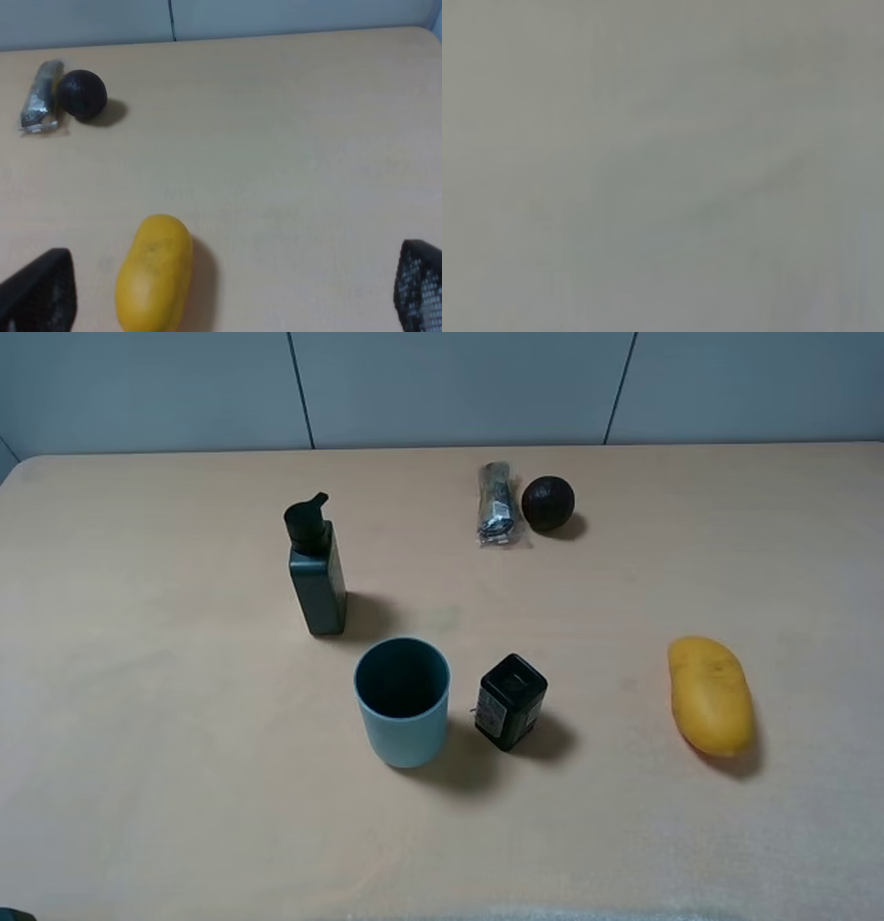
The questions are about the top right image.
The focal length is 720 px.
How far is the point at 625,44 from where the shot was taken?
1.521 ft

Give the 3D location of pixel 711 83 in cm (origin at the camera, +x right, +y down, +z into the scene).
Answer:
(3.0, -5.1, 44.2)

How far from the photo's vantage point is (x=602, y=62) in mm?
458

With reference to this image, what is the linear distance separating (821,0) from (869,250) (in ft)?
0.590

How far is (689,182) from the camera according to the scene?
0.405 m

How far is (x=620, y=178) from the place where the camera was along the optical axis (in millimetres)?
412

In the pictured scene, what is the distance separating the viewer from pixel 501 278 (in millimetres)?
385

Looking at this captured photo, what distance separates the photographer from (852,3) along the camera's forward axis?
460 mm

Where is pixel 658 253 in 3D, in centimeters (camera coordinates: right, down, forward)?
(-0.2, 4.6, 38.2)

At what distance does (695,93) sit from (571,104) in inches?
2.94

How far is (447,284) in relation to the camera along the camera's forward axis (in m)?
0.387

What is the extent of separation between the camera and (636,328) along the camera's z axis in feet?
1.183

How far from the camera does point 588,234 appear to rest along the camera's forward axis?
39.4cm

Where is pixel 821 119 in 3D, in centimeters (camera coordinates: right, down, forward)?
(9.3, -2.7, 41.7)

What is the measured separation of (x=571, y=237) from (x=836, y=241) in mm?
140

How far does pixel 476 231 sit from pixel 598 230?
6.5 cm

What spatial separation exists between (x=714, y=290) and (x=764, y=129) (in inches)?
4.11
